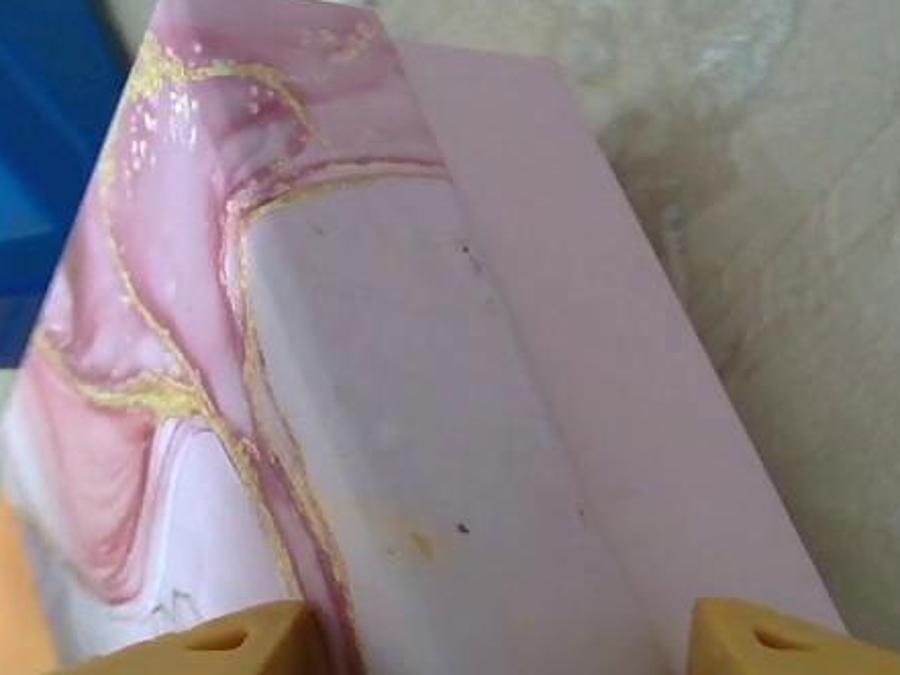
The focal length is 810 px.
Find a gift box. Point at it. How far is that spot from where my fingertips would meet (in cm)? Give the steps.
Where the fingertips would meet: pixel (503, 637), depth ≈ 9.4 cm
Gift box: pixel (368, 364), depth ≈ 9.0 cm
Ahead = object depth − fingertip depth = 9.0 − 9.4 = -0.4 cm
Right of the fingertips ≈ -1.5 cm
Down from the fingertips ≈ -3.2 cm
Straight-line distance = √(ahead² + right² + down²) = √((-0.4)² + (-1.5)² + (-3.2)²) = 3.6 cm
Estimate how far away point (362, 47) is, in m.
0.11
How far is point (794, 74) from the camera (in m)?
0.13
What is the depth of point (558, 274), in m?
0.11
